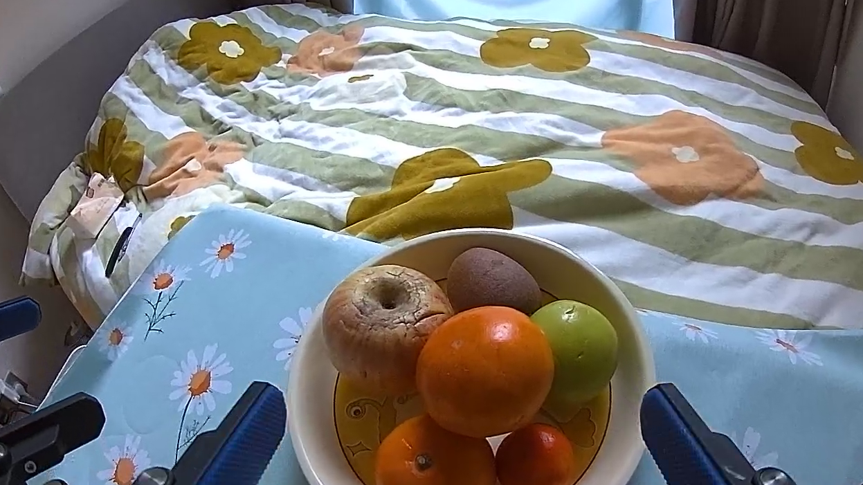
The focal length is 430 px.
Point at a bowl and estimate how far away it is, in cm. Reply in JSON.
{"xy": [632, 342], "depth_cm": 21.6}
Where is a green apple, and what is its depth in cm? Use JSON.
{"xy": [576, 349], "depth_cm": 19.5}
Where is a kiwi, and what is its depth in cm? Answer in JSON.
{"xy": [493, 280], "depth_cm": 24.1}
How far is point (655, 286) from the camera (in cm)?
49.2
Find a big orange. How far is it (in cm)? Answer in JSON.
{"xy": [484, 380], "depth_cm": 16.0}
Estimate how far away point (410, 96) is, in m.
0.82
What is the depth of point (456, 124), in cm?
74.8
